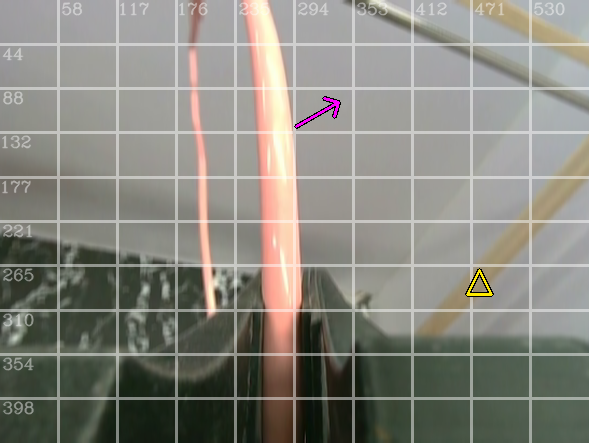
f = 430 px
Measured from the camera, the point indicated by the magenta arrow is 63.2 cm away.
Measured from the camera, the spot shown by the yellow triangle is 48.0 cm away.
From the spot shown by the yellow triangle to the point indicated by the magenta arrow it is 32.7 cm.
